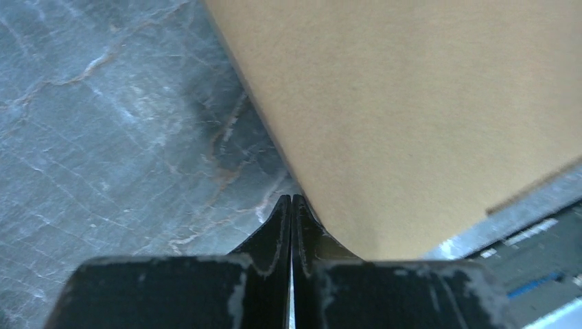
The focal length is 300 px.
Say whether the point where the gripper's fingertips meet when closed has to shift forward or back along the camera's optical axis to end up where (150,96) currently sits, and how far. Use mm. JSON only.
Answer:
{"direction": "back", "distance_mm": 22}

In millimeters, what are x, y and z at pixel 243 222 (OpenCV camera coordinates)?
(-29, 31, 161)

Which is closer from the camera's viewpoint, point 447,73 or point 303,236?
point 303,236

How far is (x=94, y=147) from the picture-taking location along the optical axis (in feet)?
0.424

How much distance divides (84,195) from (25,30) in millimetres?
69

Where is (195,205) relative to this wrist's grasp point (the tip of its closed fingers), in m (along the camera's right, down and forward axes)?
(-0.049, 0.002, 0.002)

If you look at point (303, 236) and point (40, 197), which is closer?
point (303, 236)

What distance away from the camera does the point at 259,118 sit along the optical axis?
14.3 centimetres

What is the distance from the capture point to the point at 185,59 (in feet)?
0.412

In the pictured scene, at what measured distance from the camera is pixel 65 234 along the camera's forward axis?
0.458ft

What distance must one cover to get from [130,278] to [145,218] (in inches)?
5.06

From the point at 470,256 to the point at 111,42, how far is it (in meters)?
0.256

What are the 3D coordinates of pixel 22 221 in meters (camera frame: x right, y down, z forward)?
(-0.123, 0.025, 0.133)

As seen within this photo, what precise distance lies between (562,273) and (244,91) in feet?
1.004

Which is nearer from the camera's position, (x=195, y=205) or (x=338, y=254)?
(x=338, y=254)

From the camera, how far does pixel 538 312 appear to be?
26.7cm

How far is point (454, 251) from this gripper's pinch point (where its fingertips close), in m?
0.139

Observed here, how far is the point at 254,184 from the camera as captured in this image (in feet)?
0.507

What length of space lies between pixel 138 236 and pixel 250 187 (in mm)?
61

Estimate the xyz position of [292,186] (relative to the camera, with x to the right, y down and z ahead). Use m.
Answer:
(-0.002, 0.012, 0.161)

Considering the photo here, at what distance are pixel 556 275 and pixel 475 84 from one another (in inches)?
8.71

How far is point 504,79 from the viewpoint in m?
0.143

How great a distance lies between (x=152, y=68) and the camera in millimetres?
124

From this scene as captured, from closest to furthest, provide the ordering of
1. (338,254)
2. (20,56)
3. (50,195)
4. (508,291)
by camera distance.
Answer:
1. (338,254)
2. (20,56)
3. (50,195)
4. (508,291)

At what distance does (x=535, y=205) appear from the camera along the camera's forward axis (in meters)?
0.218

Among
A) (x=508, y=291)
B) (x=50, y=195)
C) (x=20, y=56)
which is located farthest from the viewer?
(x=508, y=291)

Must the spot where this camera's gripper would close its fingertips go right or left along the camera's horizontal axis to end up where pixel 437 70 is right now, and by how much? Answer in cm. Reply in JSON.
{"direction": "right", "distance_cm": 6.7}
